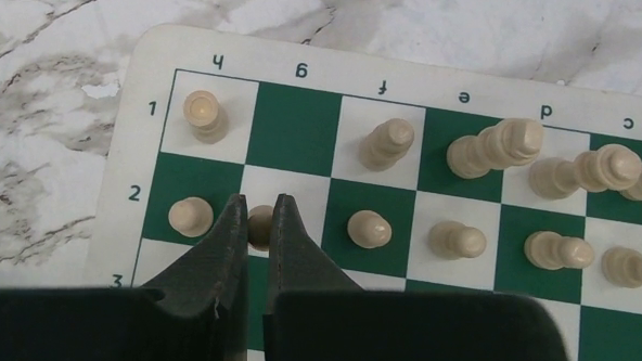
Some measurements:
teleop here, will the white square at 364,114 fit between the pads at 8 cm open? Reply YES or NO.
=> YES
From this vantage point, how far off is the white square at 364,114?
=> roughly 21 cm
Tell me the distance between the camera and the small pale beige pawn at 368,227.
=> roughly 18 cm
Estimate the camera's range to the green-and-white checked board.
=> roughly 21 cm
